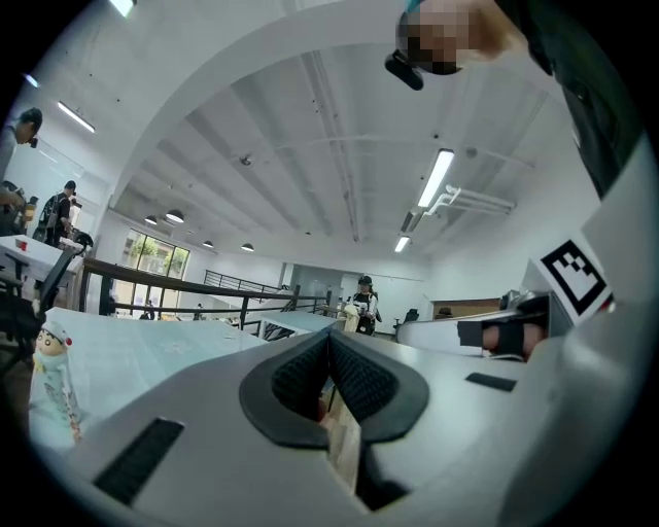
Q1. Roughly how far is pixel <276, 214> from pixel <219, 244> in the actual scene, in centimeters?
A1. 357.7 centimeters

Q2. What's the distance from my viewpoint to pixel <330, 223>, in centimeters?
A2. 546.0 centimeters

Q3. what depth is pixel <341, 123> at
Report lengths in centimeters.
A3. 174.5 centimeters

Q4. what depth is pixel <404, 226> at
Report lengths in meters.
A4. 3.076 meters

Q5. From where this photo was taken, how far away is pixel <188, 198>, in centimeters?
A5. 403.6 centimeters

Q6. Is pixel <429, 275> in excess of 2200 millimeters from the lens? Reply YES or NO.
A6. YES

